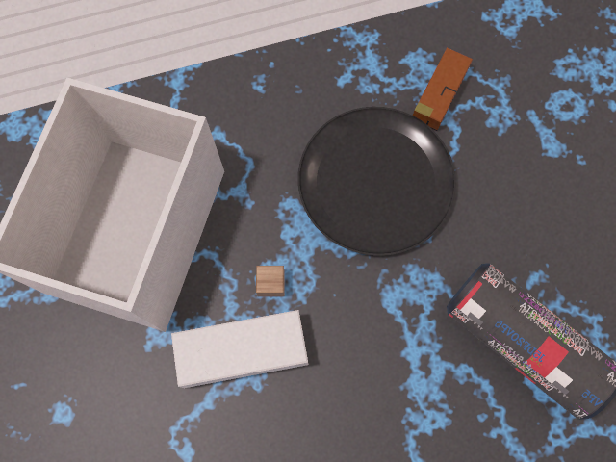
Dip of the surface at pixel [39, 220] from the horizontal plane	90°
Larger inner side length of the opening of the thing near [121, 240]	0.140 meters
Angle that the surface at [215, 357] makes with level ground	0°
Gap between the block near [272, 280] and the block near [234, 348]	0.017 meters
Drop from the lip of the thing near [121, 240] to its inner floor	0.106 meters
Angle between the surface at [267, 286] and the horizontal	1°
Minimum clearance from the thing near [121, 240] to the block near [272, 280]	0.058 meters
